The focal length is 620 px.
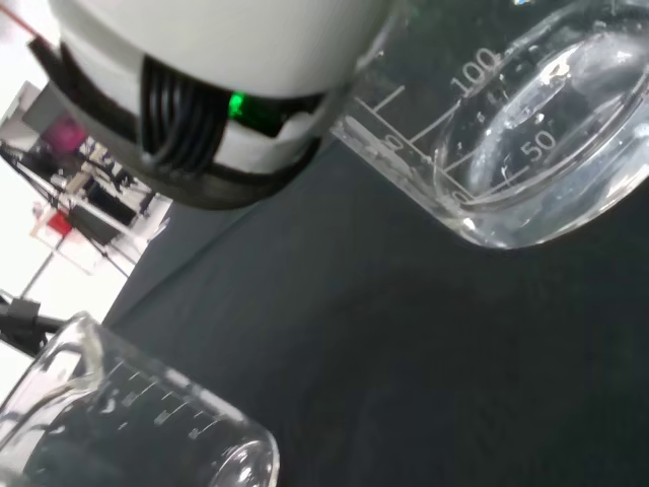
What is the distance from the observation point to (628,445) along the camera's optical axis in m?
0.149

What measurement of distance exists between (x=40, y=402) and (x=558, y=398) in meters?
0.168

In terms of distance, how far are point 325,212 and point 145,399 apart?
194 mm

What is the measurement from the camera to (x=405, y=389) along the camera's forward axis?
22.4 cm

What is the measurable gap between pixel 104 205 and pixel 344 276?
5.141 m

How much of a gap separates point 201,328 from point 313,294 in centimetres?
13.4

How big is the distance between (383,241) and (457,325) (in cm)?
9.1

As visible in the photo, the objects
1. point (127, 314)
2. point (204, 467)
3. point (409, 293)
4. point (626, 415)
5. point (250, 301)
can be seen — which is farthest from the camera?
point (127, 314)

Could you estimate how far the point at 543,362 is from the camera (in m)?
0.184

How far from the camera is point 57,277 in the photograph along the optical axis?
16.172 ft

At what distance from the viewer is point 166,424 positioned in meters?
0.232

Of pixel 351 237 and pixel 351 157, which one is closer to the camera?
pixel 351 237

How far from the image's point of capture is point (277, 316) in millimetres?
350

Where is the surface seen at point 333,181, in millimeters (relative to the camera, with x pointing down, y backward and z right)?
(-43, -419, 4)

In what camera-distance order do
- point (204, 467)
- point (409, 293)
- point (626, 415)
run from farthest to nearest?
point (409, 293), point (204, 467), point (626, 415)

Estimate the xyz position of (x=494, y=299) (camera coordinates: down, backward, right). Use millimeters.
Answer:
(19, -218, 59)

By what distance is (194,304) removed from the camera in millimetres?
481

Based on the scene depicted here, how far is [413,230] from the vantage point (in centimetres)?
29.3

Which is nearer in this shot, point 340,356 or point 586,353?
point 586,353

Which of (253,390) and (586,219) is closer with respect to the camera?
(586,219)

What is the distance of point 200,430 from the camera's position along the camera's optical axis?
23.9 centimetres

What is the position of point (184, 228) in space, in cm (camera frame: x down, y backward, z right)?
(-1.7, -68.4, -15.8)

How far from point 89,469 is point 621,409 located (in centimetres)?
17.5
